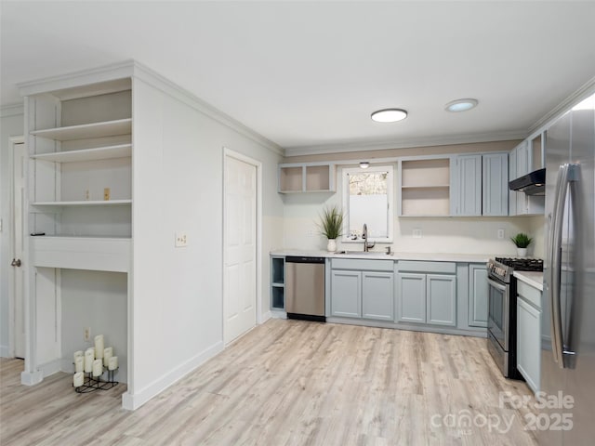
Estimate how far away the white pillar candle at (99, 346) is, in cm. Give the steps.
Edge pixels: (98, 334), (99, 359)
Physical size ≈ 19.7 cm
Size in the image = √((99 − 98)² + (359 − 334)²) = 25 px
Focal length ≈ 340 px
Distance = focal length × physical size ÷ size in the image = 340 × 19.7 ÷ 25 = 267.9 cm
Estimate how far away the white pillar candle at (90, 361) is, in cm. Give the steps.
Edge pixels: (89, 348), (89, 373)
Physical size ≈ 19.9 cm
Size in the image = 373 − 348 = 25 px
Distance = focal length × physical size ÷ size in the image = 340 × 19.9 ÷ 25 = 270.6 cm
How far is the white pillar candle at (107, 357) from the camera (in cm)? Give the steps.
Edge pixels: (108, 346), (107, 366)
Physical size ≈ 16.3 cm
Size in the image = √((108 − 107)² + (366 − 346)²) = 20 px
Distance = focal length × physical size ÷ size in the image = 340 × 16.3 ÷ 20 = 277.1 cm
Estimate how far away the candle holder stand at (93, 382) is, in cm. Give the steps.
Edge pixels: (75, 392), (118, 381)
Physical size ≈ 35.7 cm
Size in the image = √((118 − 75)² + (392 − 381)²) = 44 px
Distance = focal length × physical size ÷ size in the image = 340 × 35.7 ÷ 44 = 275.9 cm
